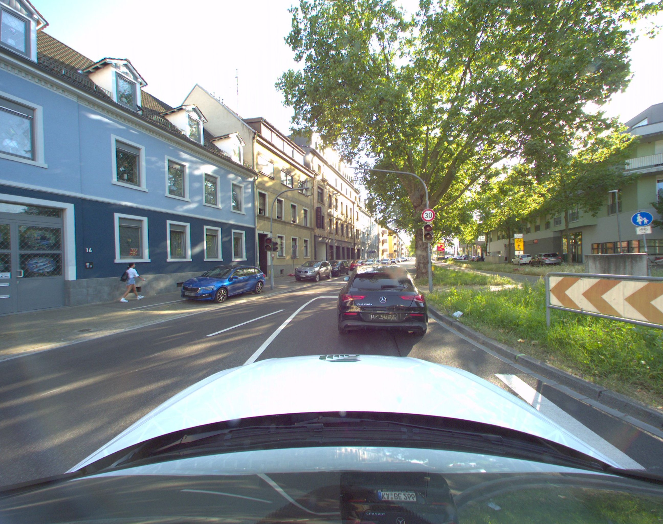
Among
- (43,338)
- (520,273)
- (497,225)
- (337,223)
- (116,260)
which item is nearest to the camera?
(43,338)

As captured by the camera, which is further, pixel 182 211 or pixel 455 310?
pixel 182 211

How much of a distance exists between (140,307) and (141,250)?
3.91 meters

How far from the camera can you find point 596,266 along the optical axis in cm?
728

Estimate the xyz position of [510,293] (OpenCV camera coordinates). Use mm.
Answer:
(4887, 926, 6970)

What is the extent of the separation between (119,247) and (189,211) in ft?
13.2

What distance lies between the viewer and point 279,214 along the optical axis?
897 inches

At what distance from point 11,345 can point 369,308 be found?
7.74 m

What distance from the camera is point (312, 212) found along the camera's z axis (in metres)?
28.8

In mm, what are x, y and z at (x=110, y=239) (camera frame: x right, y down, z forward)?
(-9503, -891, 10449)

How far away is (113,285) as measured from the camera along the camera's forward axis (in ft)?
34.2

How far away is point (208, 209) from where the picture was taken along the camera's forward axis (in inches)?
596

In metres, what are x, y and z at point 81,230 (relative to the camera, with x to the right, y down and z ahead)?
(-9.79, -1.13, 9.56)

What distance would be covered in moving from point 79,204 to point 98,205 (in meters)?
0.60

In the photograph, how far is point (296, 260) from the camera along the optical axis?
25.1 metres

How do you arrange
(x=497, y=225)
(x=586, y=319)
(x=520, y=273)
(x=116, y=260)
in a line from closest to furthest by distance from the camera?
1. (x=586, y=319)
2. (x=116, y=260)
3. (x=520, y=273)
4. (x=497, y=225)

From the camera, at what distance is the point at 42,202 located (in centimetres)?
860

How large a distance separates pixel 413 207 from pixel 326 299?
9494 millimetres

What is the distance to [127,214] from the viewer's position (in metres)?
11.1

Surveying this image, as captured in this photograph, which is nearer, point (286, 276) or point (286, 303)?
point (286, 303)

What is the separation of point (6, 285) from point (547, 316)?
14.9m

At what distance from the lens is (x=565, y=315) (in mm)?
4422

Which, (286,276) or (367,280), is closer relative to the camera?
(367,280)
